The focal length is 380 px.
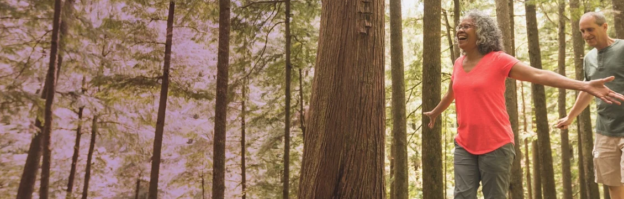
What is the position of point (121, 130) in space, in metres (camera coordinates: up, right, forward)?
(-0.41, -2.55, 5.10)

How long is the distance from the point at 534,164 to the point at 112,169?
8.23 m

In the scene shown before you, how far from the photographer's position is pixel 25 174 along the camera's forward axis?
168 inches

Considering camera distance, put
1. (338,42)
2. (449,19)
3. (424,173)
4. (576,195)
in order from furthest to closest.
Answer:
1. (576,195)
2. (449,19)
3. (424,173)
4. (338,42)

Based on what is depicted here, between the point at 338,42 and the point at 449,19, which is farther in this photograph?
the point at 449,19

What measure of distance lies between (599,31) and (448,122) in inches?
367

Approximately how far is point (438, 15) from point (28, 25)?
455cm

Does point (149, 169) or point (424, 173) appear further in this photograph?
point (149, 169)

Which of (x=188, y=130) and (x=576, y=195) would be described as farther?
(x=576, y=195)

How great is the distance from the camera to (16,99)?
4016 millimetres

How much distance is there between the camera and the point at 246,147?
7.23 meters

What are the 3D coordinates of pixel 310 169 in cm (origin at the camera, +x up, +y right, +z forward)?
(-40, -1, 220)

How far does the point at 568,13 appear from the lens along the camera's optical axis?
30.0ft

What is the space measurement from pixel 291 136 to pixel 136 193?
3680 mm

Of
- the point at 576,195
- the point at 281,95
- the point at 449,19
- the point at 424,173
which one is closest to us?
the point at 424,173

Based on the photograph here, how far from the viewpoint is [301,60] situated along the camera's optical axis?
8.07 metres

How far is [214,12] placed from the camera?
6079 millimetres

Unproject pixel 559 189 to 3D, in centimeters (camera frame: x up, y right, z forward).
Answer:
(-357, 985, 1554)

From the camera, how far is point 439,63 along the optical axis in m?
4.31

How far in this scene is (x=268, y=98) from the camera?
7.67 metres

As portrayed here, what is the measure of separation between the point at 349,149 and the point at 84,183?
166 inches

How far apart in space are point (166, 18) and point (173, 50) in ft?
1.55

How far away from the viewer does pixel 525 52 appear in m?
11.9
